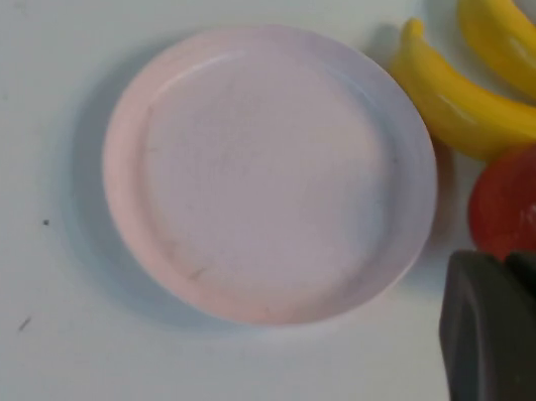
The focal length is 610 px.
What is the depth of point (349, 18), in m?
0.405
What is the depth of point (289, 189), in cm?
34.0
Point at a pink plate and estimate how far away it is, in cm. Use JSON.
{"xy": [271, 161], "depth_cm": 34.6}
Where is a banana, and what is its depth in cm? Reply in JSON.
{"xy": [528, 58], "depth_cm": 38.2}
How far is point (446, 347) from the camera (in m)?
0.111
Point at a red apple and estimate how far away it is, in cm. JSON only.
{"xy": [531, 196], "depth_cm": 29.5}
